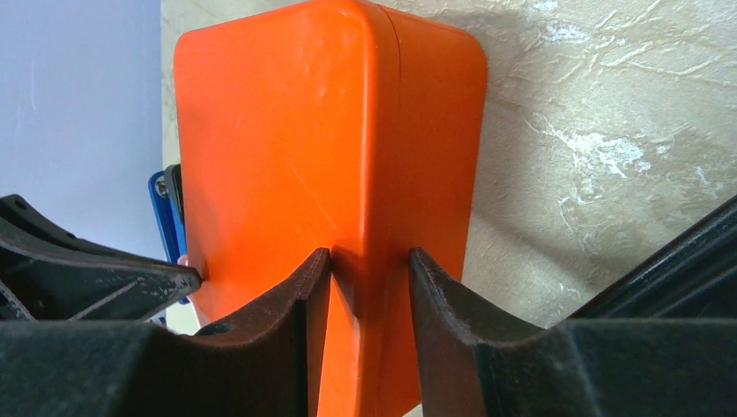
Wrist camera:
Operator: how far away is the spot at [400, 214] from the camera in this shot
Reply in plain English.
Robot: Estimated at 13.9 centimeters.
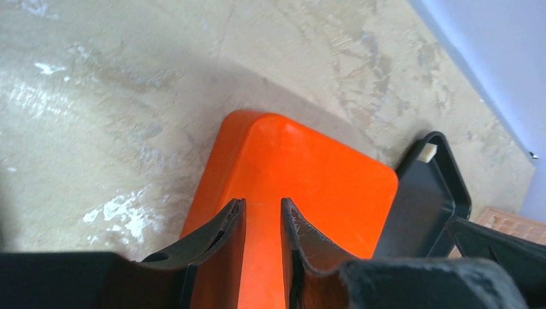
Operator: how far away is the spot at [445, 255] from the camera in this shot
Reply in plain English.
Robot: Estimated at 50.8 centimeters.
